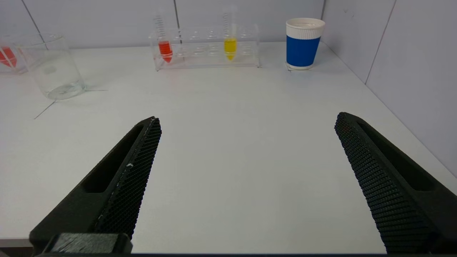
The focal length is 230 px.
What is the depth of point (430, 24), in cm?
29.3
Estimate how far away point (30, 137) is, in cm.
35.0
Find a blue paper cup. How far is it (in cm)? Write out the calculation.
Pixel: (304, 28)
Edges: (305, 18), (305, 69)
Span in the image = 69 - 18 = 51 px
Physical span ≈ 10.7 cm
Depth = focal length × physical span / span in the image = 230 × 10.7 / 51 = 48.3 cm
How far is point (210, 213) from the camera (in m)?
0.239
